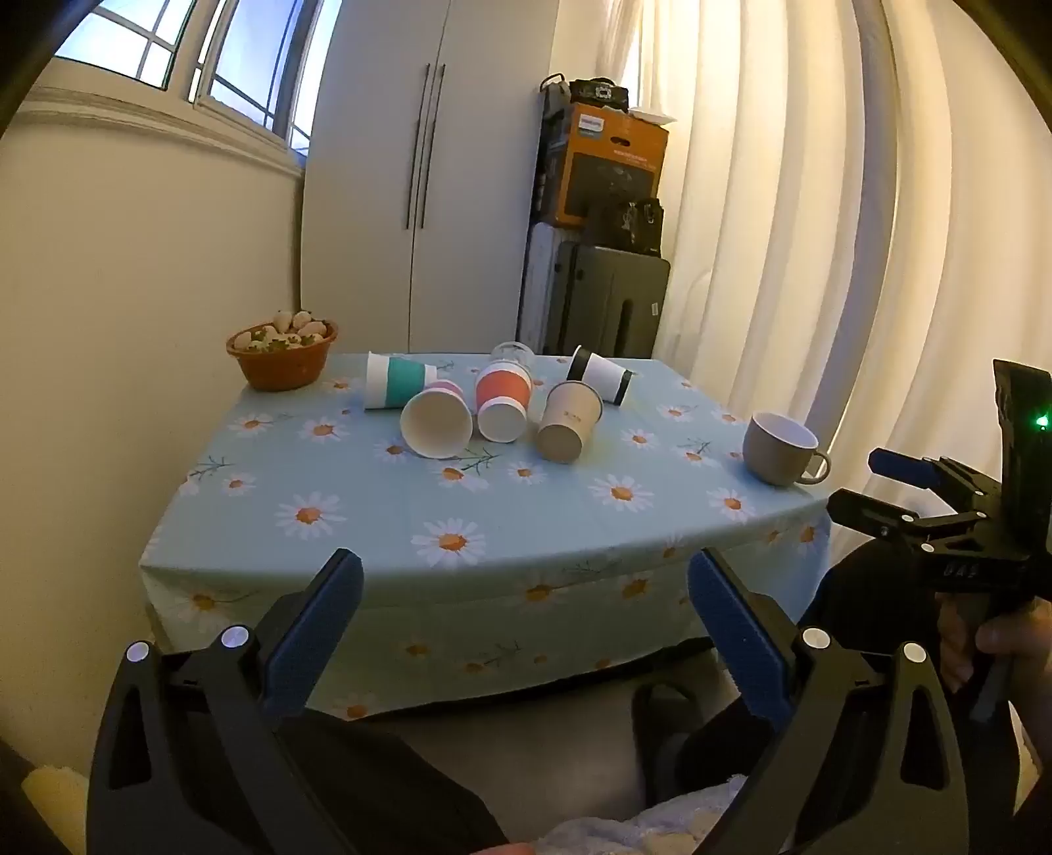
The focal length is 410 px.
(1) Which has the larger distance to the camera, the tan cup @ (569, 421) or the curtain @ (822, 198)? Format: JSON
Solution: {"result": "curtain"}
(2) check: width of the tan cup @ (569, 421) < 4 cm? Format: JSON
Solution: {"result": false}
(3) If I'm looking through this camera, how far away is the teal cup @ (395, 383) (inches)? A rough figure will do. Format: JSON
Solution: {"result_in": 19}
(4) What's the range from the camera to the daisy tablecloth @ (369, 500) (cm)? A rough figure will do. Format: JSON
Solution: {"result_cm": 35}
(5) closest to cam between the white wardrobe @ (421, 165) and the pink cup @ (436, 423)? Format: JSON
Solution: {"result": "pink cup"}
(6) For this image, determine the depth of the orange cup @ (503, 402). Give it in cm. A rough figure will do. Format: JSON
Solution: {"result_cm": 44}
